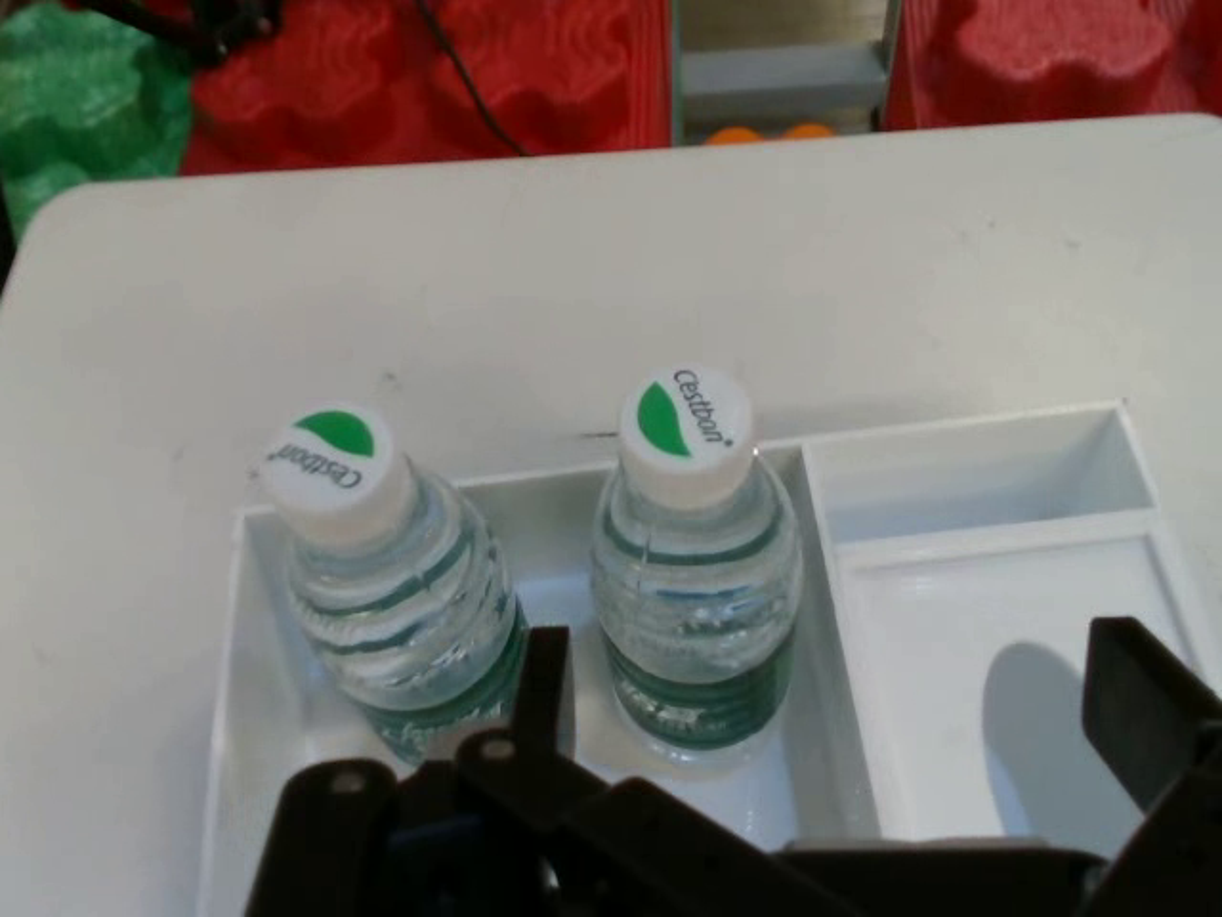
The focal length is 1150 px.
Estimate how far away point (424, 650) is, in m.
0.313
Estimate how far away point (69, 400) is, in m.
0.529
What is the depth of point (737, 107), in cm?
129.5
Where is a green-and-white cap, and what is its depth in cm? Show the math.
Pixel: (684, 421)
Edge pixels: (688, 365), (688, 509)
Size in the image = 509 - 365 = 144 px
Real size ≈ 3.4 cm
Distance from the camera = focal length · real size / size in the image = 1150 · 3.4 / 144 = 27.2 cm
